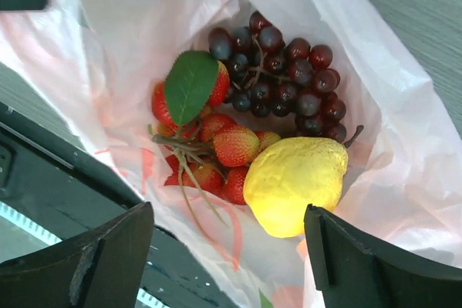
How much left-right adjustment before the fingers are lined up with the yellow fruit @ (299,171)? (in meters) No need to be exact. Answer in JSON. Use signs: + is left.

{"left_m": -0.05}

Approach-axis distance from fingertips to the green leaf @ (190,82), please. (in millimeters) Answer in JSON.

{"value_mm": 132}

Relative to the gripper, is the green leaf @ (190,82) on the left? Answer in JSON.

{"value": true}

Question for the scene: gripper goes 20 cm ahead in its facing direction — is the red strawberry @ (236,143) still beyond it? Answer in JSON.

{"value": false}

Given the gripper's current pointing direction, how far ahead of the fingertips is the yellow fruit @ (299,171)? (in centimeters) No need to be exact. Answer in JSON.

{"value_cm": 6}

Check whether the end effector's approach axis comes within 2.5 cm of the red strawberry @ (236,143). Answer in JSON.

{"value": false}

